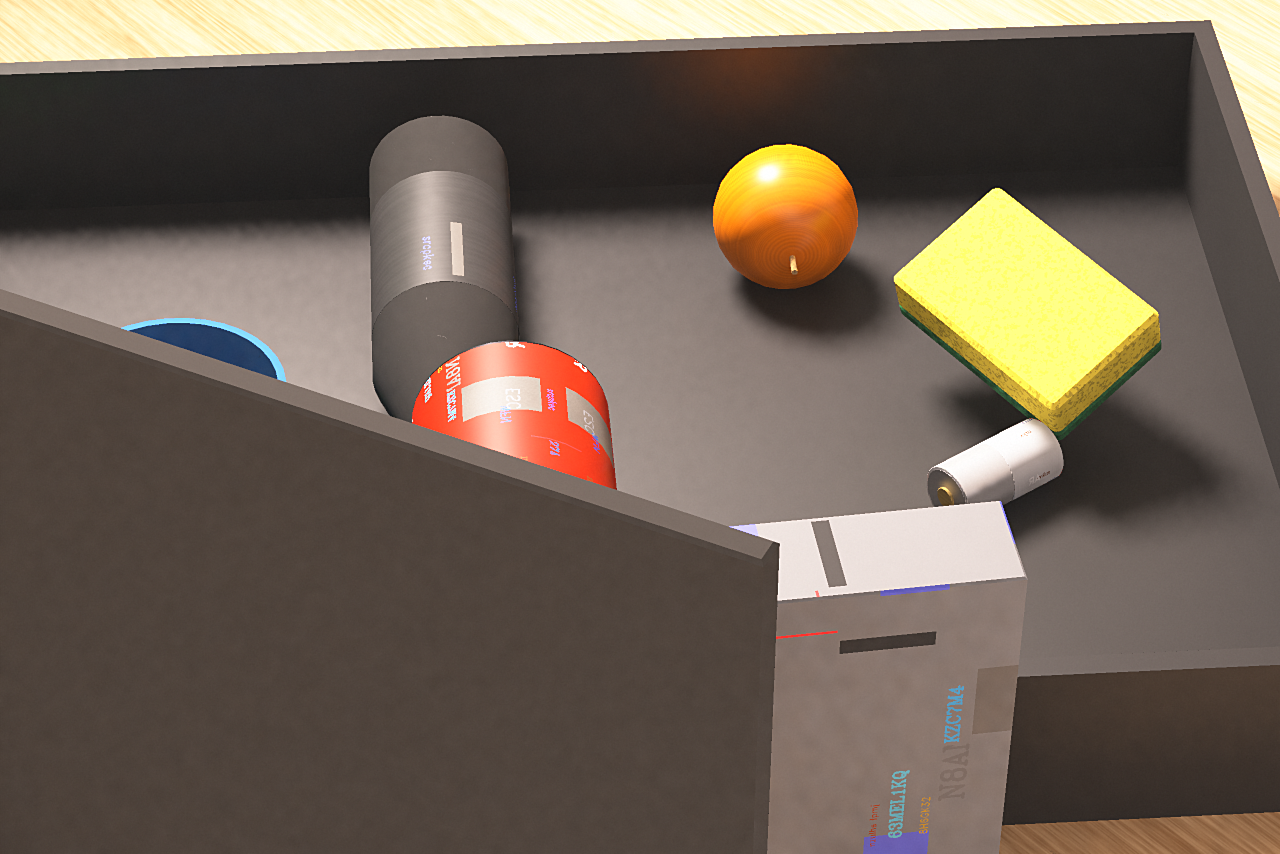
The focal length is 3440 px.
### Where along the depth axis is the bottle at <437, 252>, counting from the camera?
[A] 2.42m
[B] 4.20m
[C] 1.40m
[D] 0.80m
C

### What's the as-the-crow-flies distance from the sponge at <1028, 313> to the bottle at <437, 252>?
[A] 0.52m
[B] 1.13m
[C] 0.24m
[D] 0.11m
C

### Find the distance between the battery at <998, 467> and the camera.
[A] 1.35m
[B] 0.84m
[C] 0.53m
[D] 0.33m
A

### Which sits closer to the camera, the sponge at <1028, 313> or the spot at <139, 553>, in this frame?
[A] the sponge at <1028, 313>
[B] the spot at <139, 553>
B

### Could you figure out which of the spot at <812, 702> and the spot at <1008, 497> is farther away?
[A] the spot at <1008, 497>
[B] the spot at <812, 702>
A

### Let me know whether the spot at <777, 361> is farther from the camera than 0.71m.
[A] No
[B] Yes
B

### Quick one: depth of the spot at <1271, 272>?
[A] 1.38m
[B] 2.17m
A

